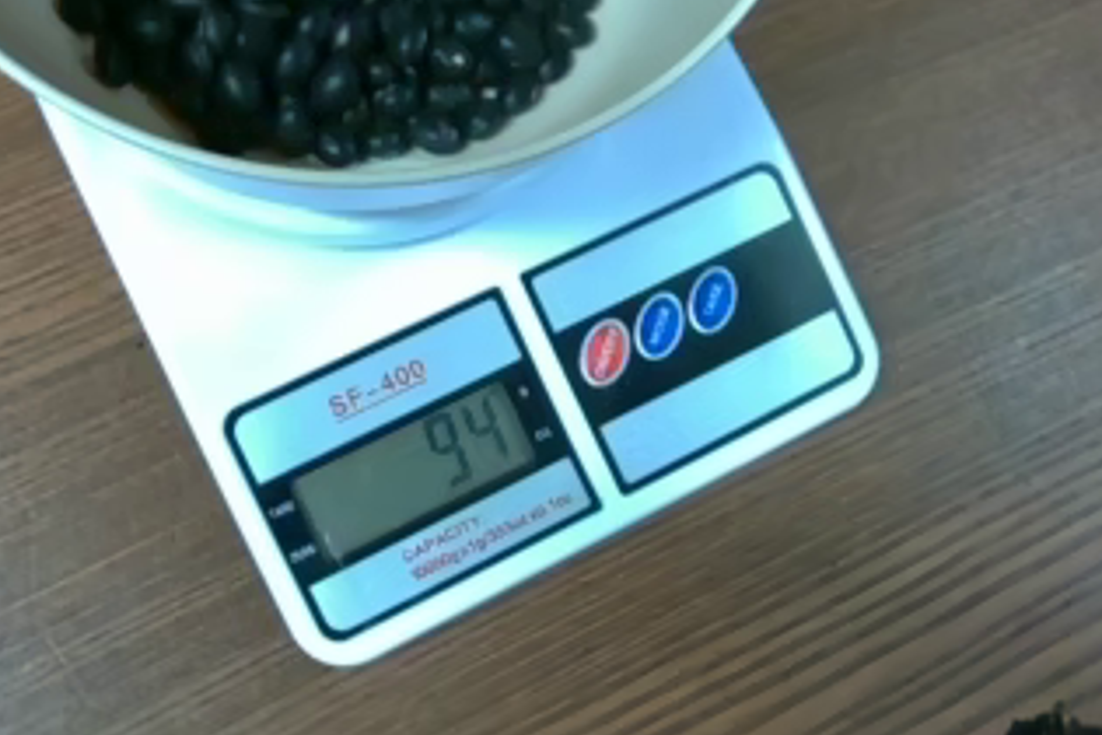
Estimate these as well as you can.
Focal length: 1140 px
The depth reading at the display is 256 mm.
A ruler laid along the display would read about 51 mm.
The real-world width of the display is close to 20 mm.
